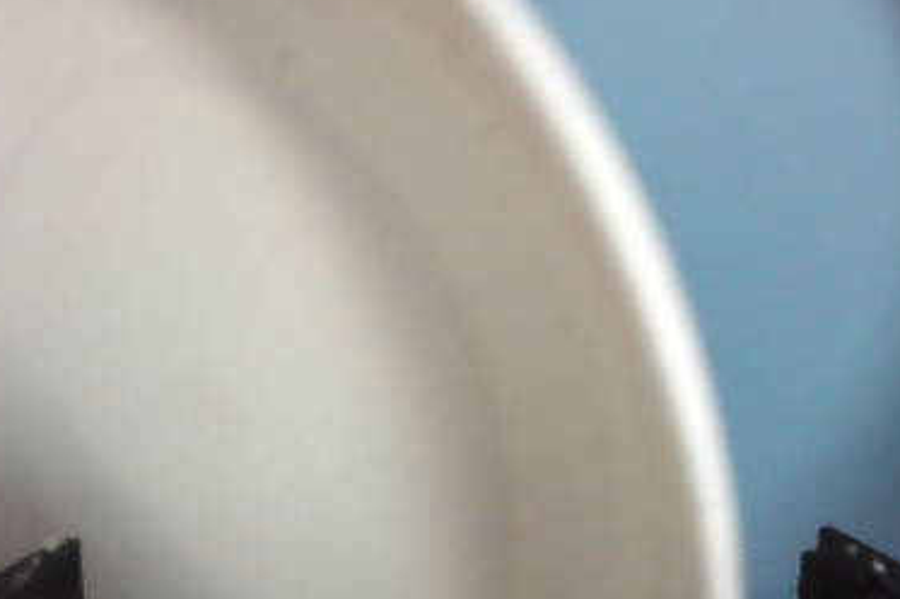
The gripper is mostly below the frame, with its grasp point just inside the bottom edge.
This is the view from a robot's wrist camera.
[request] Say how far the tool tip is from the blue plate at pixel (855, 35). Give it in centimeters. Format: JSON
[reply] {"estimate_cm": 15.3}
